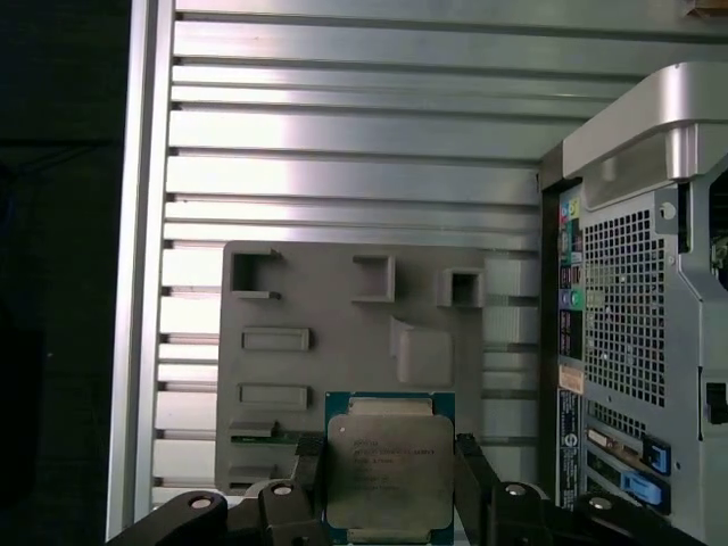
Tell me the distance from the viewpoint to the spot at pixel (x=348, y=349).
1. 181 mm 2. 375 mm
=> 2
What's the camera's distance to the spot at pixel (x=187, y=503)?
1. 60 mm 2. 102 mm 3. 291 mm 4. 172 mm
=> 2
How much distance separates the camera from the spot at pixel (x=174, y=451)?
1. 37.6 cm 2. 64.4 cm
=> 1
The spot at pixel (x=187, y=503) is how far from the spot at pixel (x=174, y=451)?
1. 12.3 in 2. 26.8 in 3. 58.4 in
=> 1
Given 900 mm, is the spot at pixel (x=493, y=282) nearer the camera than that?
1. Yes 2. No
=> 1
